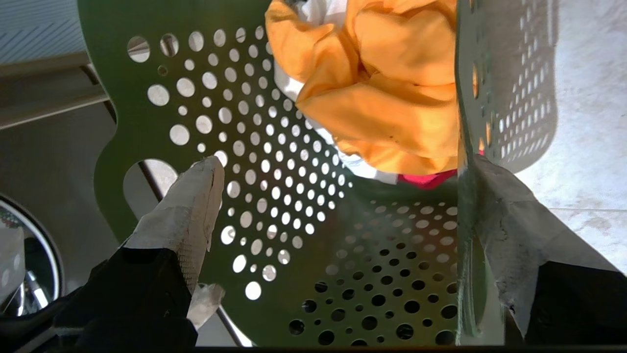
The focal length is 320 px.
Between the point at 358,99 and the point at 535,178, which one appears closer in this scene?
the point at 358,99

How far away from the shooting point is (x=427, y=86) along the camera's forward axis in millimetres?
263

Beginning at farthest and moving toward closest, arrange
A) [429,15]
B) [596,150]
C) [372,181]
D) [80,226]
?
1. [80,226]
2. [372,181]
3. [596,150]
4. [429,15]

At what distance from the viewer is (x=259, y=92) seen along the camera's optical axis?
37.6 cm

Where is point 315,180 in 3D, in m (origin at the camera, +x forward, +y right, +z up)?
(0.455, 0.003, -0.005)

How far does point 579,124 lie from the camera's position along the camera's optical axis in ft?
1.176

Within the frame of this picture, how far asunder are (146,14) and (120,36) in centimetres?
2.9

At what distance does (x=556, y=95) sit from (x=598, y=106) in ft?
0.134

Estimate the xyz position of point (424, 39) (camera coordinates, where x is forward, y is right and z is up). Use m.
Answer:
(0.245, 0.087, 0.107)

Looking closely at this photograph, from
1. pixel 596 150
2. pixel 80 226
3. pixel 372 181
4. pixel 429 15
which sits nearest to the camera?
pixel 429 15

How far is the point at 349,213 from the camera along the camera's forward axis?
0.486 metres

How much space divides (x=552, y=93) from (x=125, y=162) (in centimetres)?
45.0

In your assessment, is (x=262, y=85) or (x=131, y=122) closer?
(x=131, y=122)

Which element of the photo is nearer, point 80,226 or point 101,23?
point 101,23

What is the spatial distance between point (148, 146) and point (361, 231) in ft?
0.973

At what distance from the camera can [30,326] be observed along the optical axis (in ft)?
0.715

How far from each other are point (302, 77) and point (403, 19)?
0.419 ft

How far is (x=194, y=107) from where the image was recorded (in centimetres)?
31.9

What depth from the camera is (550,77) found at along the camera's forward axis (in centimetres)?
35.1

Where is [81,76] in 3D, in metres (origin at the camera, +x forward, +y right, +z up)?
(0.482, -0.355, 0.153)

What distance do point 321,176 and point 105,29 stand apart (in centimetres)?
30.2

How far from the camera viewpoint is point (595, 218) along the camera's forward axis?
398mm

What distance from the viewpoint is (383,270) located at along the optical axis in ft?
1.247
